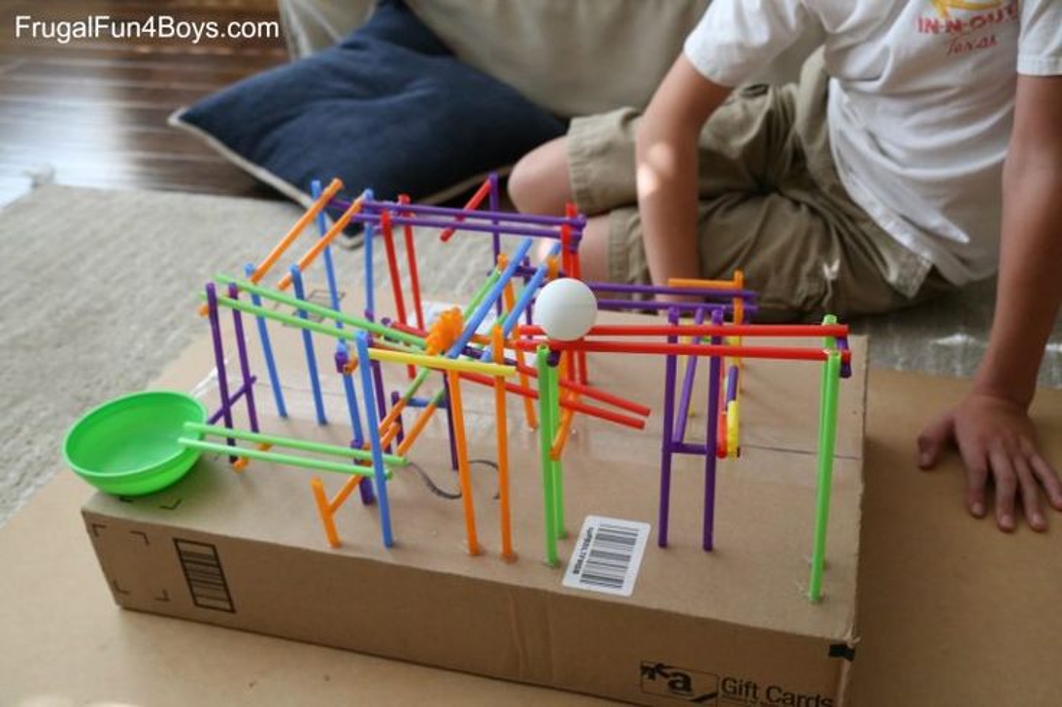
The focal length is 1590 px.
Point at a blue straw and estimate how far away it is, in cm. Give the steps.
Position in the image: (374, 436)
Edges: (360, 332), (388, 546)
Size in the image = √((388 − 360)² + (546 − 332)²) = 216 px
Real size ≈ 13.4 cm
Distance from the camera = focal length × real size / size in the image = 1590 × 13.4 / 216 = 98.6 cm
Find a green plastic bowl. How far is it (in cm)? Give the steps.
Position in the image: (134, 442)
Edges: (69, 465), (205, 417)
Size in the image = √((205 − 69)² + (465 − 417)²) = 144 px
Real size ≈ 10.3 cm
Distance from the camera = focal length × real size / size in the image = 1590 × 10.3 / 144 = 113.7 cm
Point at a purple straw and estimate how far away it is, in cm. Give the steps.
Position in the image: (668, 435)
Edges: (663, 544), (674, 308)
Size in the image = √((674 − 663)² + (544 − 308)²) = 236 px
Real size ≈ 14.7 cm
Distance from the camera = focal length × real size / size in the image = 1590 × 14.7 / 236 = 99.0 cm
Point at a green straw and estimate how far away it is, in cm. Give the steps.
Position in the image: (826, 463)
Edges: (814, 599), (834, 319)
Size in the image = √((834 − 814)² + (599 − 319)²) = 281 px
Real size ≈ 16.2 cm
Distance from the camera = focal length × real size / size in the image = 1590 × 16.2 / 281 = 91.7 cm
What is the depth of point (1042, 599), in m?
1.08
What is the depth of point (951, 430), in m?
1.22
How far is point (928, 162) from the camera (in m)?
1.34
